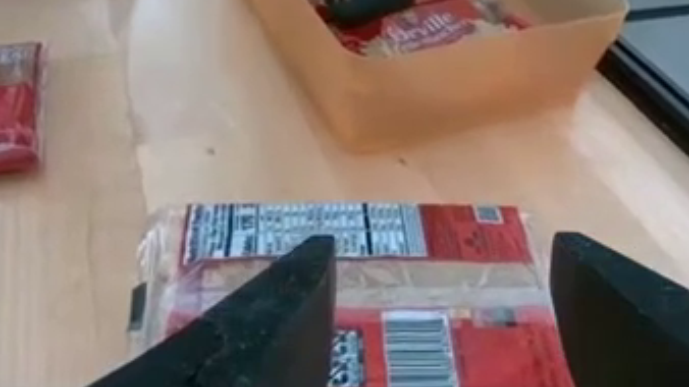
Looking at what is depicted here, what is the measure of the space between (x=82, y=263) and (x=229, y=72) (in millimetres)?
156

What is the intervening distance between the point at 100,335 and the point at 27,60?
0.182 m

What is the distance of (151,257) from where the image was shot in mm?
297

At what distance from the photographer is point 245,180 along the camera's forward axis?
33.7cm

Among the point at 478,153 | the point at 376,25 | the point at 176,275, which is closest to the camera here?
the point at 176,275

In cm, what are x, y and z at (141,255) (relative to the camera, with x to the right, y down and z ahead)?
(-8.9, 2.7, 29.8)

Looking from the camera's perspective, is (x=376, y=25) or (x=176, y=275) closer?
(x=176, y=275)

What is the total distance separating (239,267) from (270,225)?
0.086 feet

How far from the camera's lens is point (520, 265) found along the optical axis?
0.295 meters

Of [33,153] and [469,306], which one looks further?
[33,153]

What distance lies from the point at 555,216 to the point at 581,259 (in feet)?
0.832

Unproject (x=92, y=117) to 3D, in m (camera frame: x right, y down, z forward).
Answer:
(-0.137, -0.042, 0.362)

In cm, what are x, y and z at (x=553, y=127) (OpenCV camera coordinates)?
(12.5, -4.0, 38.5)

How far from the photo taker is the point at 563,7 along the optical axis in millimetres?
407

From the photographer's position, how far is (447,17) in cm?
42.7

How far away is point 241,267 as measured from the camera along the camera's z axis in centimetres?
28.7

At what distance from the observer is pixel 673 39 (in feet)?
6.939

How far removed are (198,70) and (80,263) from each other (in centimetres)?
15.2

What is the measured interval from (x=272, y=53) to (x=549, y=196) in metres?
0.194

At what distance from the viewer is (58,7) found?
437 millimetres

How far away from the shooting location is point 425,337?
0.269 metres

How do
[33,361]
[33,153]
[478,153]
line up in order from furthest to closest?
[478,153] > [33,153] > [33,361]

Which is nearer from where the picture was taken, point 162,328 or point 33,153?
point 162,328
